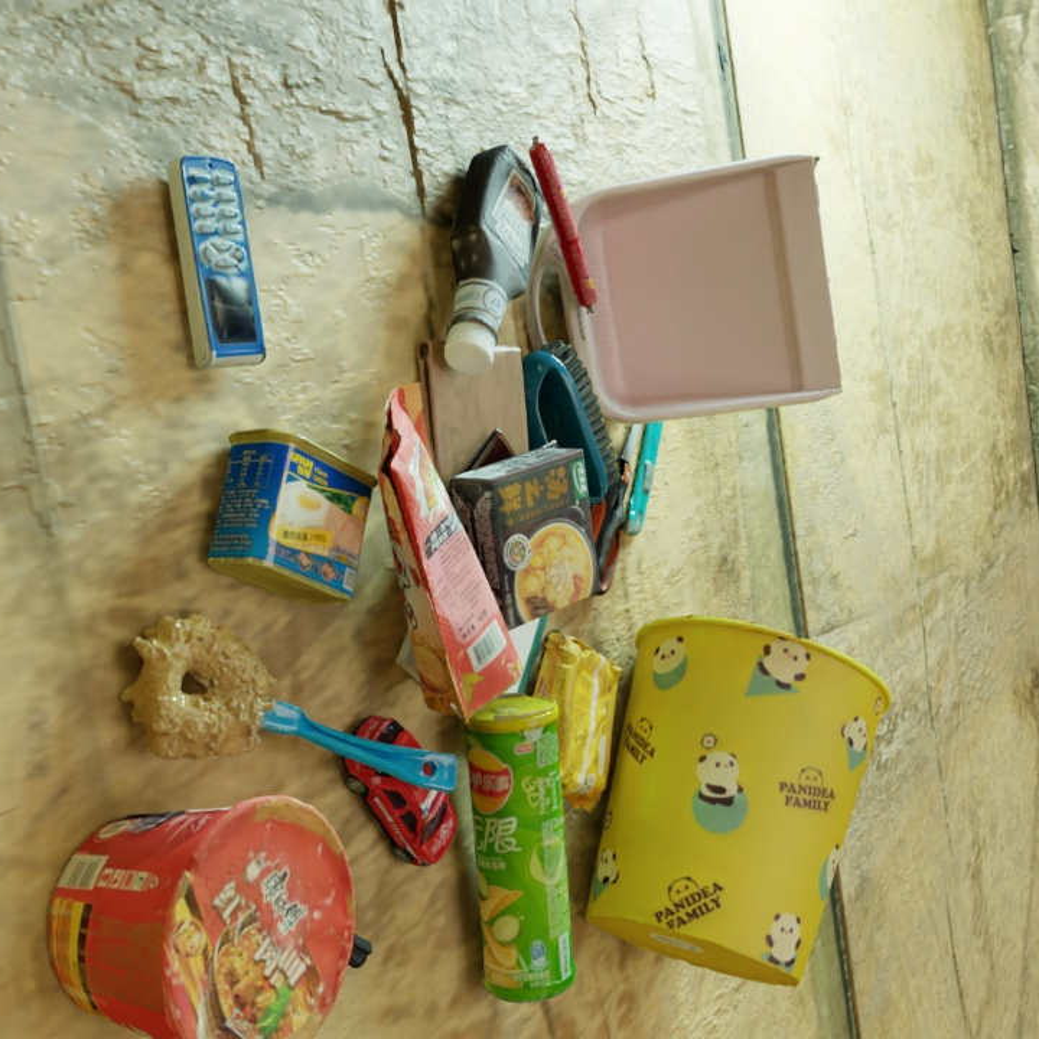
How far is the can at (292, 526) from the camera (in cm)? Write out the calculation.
Edges: (305, 439), (275, 592)
True size across the line of sight ≈ 9.6 cm
Size in the image = sqrt((305 - 275)^2 + (592 - 439)^2) = 156 px
Focal length ≈ 1320 px
Distance = focal length * true size / size in the image = 1320 * 9.6 / 156 = 81.2 cm
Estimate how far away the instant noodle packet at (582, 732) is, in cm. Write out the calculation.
Edges: (585, 642), (565, 800)
True size across the line of sight ≈ 13.1 cm
Size in the image = sqrt((585 - 565)^2 + (800 - 642)^2) = 159 px
Distance = focal length * true size / size in the image = 1320 * 13.1 / 159 = 108.8 cm
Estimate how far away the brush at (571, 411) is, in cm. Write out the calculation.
Edges: (544, 345), (599, 502)
True size across the line of sight ≈ 13.7 cm
Size in the image = sqrt((599 - 544)^2 + (502 - 345)^2) = 166 px
Distance = focal length * true size / size in the image = 1320 * 13.7 / 166 = 108.9 cm
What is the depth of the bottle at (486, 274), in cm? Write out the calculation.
Edges: (514, 149), (462, 374)
True size across the line of sight ≈ 17.6 cm
Size in the image = sqrt((514 - 462)^2 + (374 - 149)^2) = 231 px
Distance = focal length * true size / size in the image = 1320 * 17.6 / 231 = 100.6 cm
